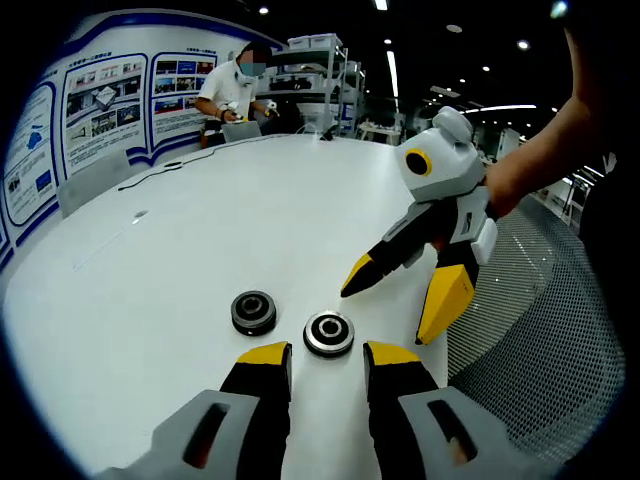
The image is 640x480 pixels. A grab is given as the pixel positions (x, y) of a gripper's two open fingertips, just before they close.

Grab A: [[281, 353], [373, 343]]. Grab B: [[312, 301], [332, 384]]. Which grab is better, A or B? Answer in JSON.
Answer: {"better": "B", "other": "blocked"}

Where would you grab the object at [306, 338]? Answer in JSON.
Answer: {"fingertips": [[325, 299], [331, 384]]}

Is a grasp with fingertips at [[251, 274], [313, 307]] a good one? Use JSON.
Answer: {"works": false, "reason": "misses"}

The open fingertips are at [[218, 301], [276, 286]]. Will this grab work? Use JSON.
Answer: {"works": false, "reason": "slips"}

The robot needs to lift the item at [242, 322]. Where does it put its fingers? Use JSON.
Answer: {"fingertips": [[222, 323], [285, 307]]}

